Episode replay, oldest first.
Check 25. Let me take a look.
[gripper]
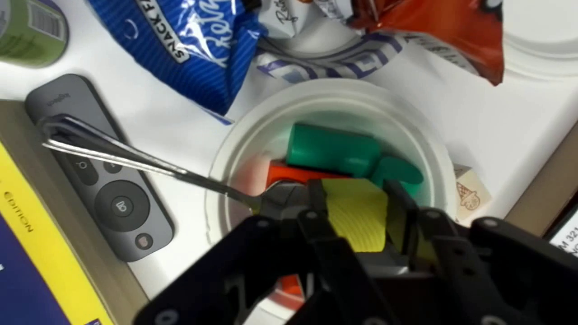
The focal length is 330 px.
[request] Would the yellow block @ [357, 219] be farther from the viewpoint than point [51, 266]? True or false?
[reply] False.
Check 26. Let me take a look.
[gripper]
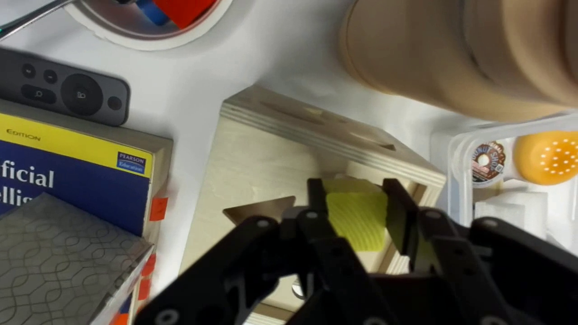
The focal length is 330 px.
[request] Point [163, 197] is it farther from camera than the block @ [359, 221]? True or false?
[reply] True.
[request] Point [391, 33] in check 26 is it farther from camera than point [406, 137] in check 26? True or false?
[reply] False.
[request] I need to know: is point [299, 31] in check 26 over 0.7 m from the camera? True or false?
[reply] False.
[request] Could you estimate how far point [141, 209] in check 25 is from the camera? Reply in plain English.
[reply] About 0.246 m.
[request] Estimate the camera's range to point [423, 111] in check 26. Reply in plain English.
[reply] It's 0.330 m away.
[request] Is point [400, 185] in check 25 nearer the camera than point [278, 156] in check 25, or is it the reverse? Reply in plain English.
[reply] Point [400, 185] in check 25 is closest.
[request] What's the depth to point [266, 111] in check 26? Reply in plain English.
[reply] Depth: 0.200 m.
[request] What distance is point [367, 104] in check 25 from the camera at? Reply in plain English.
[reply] 0.207 m, roughly.
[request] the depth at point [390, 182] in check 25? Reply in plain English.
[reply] It's roughly 0.158 m from the lens.
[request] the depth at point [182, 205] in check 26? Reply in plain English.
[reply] 0.357 m.
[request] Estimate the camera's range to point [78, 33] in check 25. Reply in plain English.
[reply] The depth is 0.231 m.
